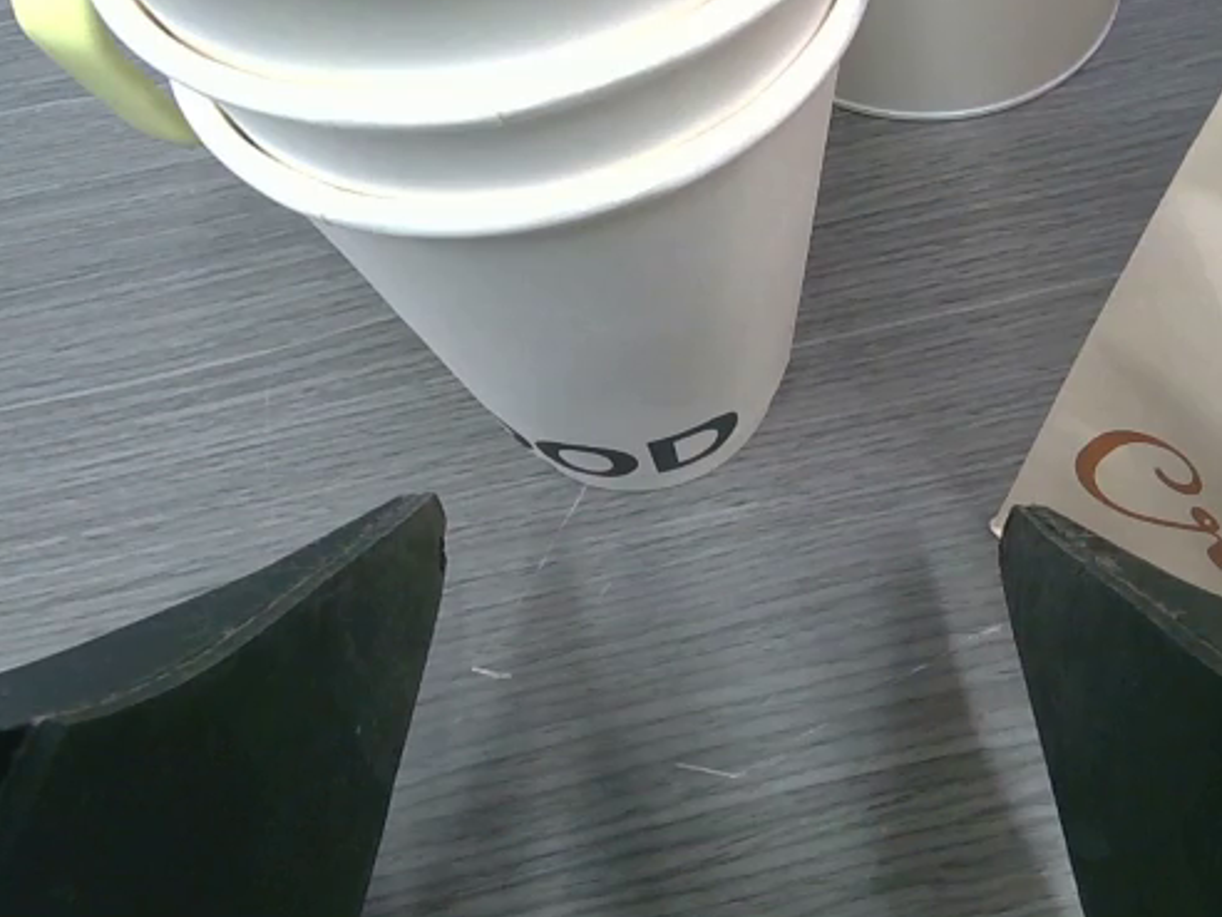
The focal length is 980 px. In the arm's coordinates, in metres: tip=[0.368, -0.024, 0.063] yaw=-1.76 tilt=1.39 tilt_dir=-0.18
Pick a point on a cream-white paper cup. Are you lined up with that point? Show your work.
Cream-white paper cup: at (612, 306)
Where the gripper would land if lowered vertically: (738, 630)
Gap right in the picture: about -0.012 m
Gap up in the picture: about 0.020 m
Picture right, in the arm's axes = (cos(yaw), sin(yaw)) = (cos(-1.76), sin(-1.76)) = (-0.188, -0.982)
Picture up, in the arm's axes = (-sin(yaw), cos(yaw)) = (0.982, -0.188)
Move = gap right * picture right + gap up * picture up = -0.012 * (-0.188, -0.982) + 0.020 * (0.982, -0.188) = (0.022, 0.008) m
Goal = tip + move = (0.368, -0.024) + (0.022, 0.008) = (0.390, -0.016) m
Length of the move = sqrt(0.022^2 + 0.008^2) = 0.023 m
Lined up (within 0.02 m)? 0.023 >= 0.02, so no
